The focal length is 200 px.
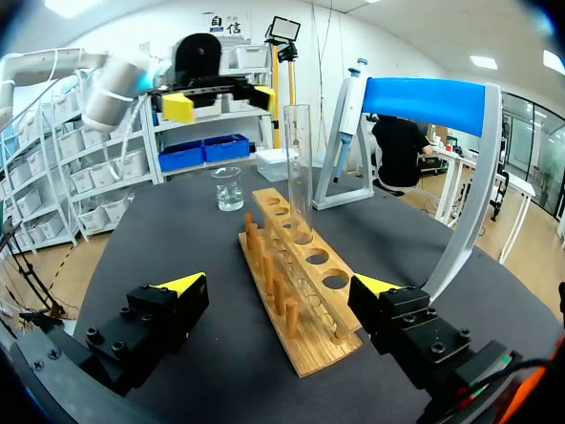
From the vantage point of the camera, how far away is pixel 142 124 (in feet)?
4.31

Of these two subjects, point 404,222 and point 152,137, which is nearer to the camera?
point 404,222

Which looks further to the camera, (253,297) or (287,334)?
(253,297)

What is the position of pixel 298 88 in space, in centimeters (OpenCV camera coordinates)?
(20.1, -153.5, 216.4)

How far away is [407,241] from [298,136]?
285 millimetres

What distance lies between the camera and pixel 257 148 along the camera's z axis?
6.426 ft

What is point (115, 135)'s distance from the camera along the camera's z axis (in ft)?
4.11

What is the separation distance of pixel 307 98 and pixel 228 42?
1231 mm

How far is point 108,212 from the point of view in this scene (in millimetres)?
1507

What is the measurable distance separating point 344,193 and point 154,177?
68.59 inches

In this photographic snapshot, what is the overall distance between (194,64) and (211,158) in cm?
157.4

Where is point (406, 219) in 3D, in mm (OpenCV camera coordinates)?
(258, 17, 364)

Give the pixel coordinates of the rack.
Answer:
[295, 280]

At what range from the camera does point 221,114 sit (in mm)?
1544

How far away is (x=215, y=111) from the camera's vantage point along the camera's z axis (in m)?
1.49

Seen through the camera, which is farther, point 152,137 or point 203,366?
point 152,137

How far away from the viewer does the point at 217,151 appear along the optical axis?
1641mm

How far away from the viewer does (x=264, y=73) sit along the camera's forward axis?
5.014 feet
